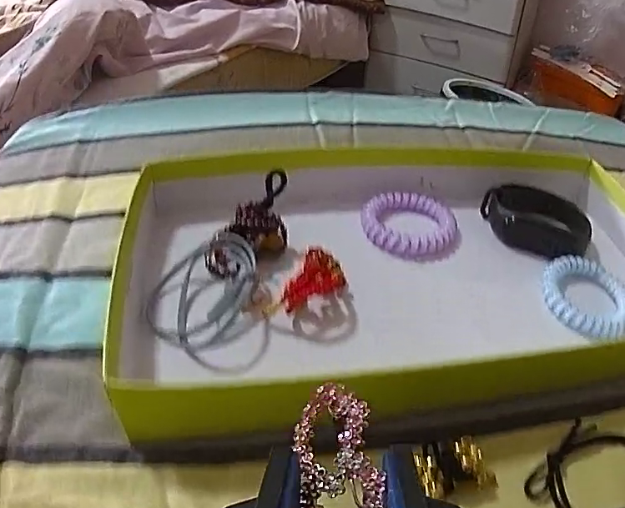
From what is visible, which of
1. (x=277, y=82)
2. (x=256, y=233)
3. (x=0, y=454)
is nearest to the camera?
(x=0, y=454)

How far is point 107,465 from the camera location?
160mm

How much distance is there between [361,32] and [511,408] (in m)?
1.233

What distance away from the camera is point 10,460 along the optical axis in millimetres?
155

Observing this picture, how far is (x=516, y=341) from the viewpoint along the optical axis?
0.214m

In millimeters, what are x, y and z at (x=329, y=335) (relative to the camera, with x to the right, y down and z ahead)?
(7, 34, 212)

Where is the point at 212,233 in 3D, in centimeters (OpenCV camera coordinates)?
(-5.2, -1.2, 26.6)

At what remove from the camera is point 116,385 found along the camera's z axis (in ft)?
0.490

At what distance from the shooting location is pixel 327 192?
28.9 cm

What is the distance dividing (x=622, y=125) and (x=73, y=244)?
19.61 inches

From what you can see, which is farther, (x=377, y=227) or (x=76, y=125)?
(x=76, y=125)

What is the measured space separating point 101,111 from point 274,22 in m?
0.714

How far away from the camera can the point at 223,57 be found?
912 mm

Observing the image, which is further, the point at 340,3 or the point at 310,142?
the point at 340,3

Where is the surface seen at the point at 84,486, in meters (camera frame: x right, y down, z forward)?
(-0.081, 0.078, 0.152)

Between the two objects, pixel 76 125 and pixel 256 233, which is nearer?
pixel 256 233

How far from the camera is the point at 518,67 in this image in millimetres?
1255

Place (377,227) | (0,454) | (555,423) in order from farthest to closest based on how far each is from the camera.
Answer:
(377,227) → (555,423) → (0,454)

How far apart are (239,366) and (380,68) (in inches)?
51.27

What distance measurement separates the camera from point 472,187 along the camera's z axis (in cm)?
30.1

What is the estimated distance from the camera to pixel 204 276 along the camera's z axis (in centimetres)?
23.9

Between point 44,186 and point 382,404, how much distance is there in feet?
0.847

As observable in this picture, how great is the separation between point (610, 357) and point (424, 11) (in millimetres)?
1227
